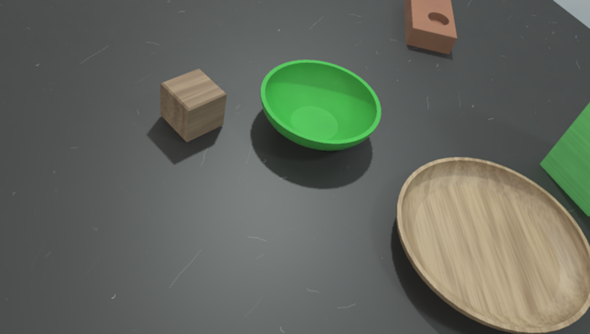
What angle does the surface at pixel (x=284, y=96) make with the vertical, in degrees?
55
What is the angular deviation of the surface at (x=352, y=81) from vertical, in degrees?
14
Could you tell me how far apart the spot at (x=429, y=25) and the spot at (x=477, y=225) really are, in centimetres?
22.9
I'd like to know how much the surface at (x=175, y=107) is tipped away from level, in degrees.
90
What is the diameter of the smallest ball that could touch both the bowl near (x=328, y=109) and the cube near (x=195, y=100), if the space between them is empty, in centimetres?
2.6
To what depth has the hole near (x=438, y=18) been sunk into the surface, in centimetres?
0.8
